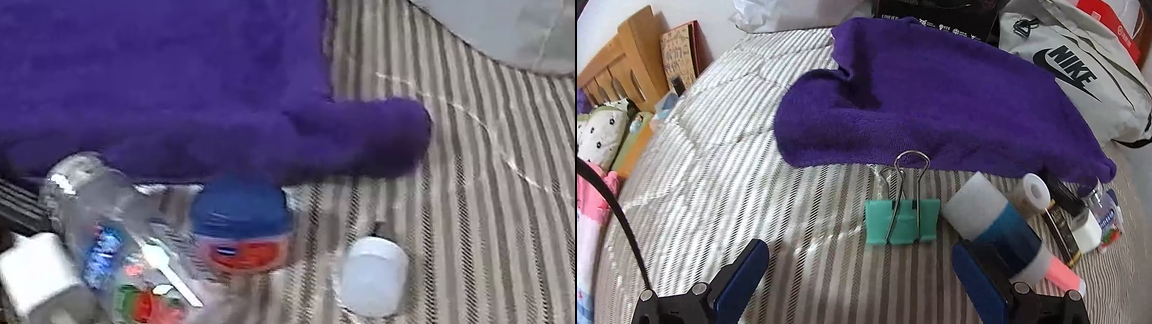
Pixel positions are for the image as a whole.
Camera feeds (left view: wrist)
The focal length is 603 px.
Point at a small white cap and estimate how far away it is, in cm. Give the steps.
Location: (371, 276)
Endpoints: (363, 315), (380, 237)
Span in pixels = sqrt((380 - 363)^2 + (315 - 237)^2) = 80 px
Real span: about 2.9 cm
Distance from the camera = focal length * real span / span in pixels = 603 * 2.9 / 80 = 21.9 cm
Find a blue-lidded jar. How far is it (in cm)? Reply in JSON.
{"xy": [242, 229], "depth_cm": 20.9}
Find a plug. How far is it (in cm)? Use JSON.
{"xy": [45, 289], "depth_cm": 19.8}
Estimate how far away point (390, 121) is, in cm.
23.3
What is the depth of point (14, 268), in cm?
20.4
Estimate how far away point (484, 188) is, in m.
0.256
